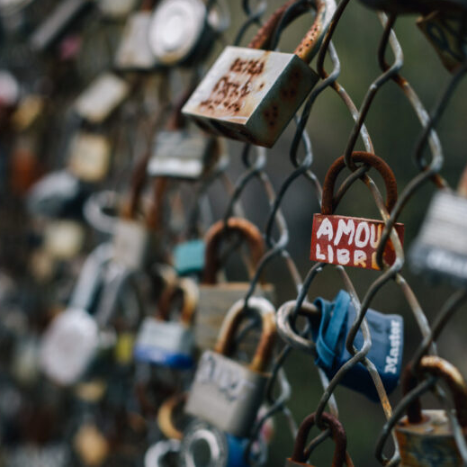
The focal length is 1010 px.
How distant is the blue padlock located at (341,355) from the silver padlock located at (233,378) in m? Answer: Straight line: 0.066 m.
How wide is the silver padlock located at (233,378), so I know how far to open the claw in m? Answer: Maybe 0.033 m.
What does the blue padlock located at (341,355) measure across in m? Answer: Roughly 0.049 m.
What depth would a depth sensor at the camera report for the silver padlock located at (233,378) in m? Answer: Roughly 0.480 m from the viewpoint.
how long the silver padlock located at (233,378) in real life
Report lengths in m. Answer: Looks like 0.065 m.
